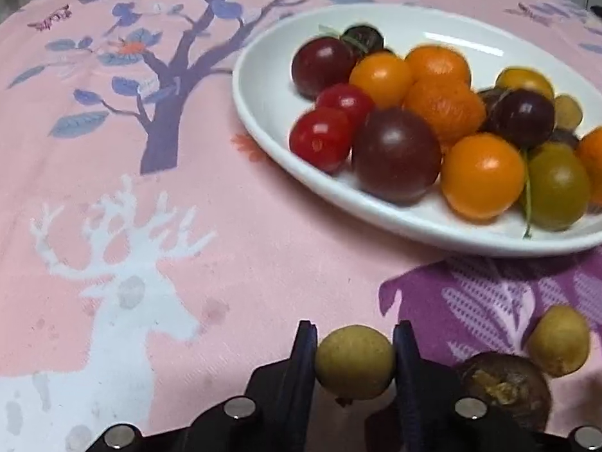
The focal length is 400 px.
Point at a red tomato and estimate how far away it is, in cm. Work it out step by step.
Pixel: (320, 137)
Endpoints: (297, 120), (349, 151)
Size in pixels = √((349 − 297)² + (151 − 120)²) = 61 px
Real size ≈ 2.7 cm
Distance from the camera = focal length × real size / size in pixels = 400 × 2.7 / 61 = 17.7 cm
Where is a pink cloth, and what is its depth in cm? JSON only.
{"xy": [92, 253], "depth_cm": 15.5}
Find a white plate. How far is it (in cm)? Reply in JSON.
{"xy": [267, 102], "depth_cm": 21.1}
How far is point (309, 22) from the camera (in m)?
0.259
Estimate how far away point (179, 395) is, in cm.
12.5
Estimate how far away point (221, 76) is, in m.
0.251
